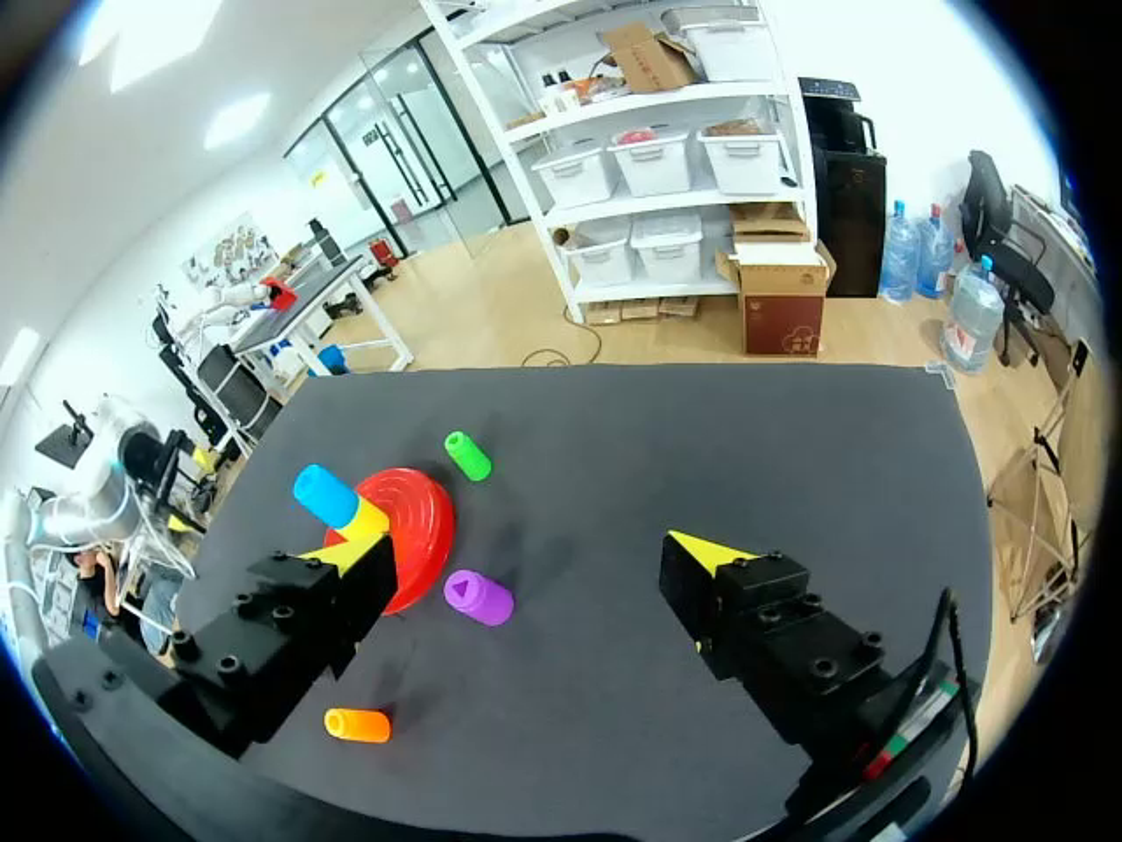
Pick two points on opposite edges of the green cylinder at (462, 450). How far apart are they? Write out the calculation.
Physical span ≈ 5.9 cm
Opposite edges: (448, 434), (487, 477)
Span in the image = √((487 - 448)² + (477 - 434)²) = 58 px
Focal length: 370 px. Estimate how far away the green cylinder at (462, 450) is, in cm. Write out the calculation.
Distance = focal length · physical span / span in the image = 370 · 5.9 / 58 = 37.6 cm
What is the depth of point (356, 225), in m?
3.982
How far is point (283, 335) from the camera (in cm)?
146.1
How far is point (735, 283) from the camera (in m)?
1.261
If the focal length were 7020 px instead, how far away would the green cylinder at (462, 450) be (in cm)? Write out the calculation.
Distance = focal length · physical span / span in the image = 7020 · 5.9 / 58 = 714.1 cm
